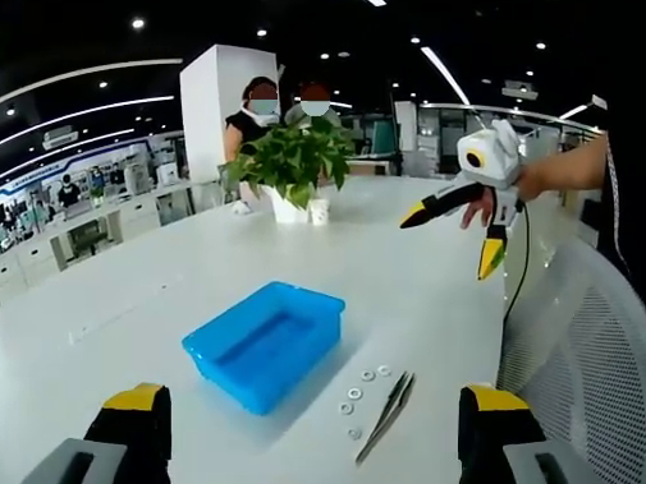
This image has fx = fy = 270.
Please tell me the depth of point x=444, y=254 as seen from the camera. -> From where the picture was taken, point x=444, y=254 is about 54.8 centimetres away.
If you stretched a string from point x=316, y=199 straight to point x=444, y=254, how long would it be? -> distance from point x=316, y=199 to point x=444, y=254 is roughly 38.3 centimetres
Determine whether point x=178, y=273 or point x=265, y=350 is closer to the camera. -> In this photo, of point x=178, y=273 and point x=265, y=350, the one closer to the camera is point x=265, y=350.
What's the z-distance of point x=243, y=271 from the camera? -> The distance from the camera to point x=243, y=271 is 53.3 centimetres.
Work out whether point x=200, y=111 or point x=316, y=199 is the more distant one. -> Comparing point x=200, y=111 with point x=316, y=199, the object at greater depth is point x=200, y=111.
What depth does the camera see point x=386, y=229 at? -> The distance from the camera to point x=386, y=229 comes out to 72.2 centimetres.
How far do you reckon point x=265, y=350 is from point x=200, y=111? -> The Euclidean distance from point x=265, y=350 to point x=200, y=111 measures 379.3 centimetres.
What's the distance between point x=243, y=271 and point x=178, y=273? -> Taking depth into account, point x=243, y=271 and point x=178, y=273 are 16.2 centimetres apart.
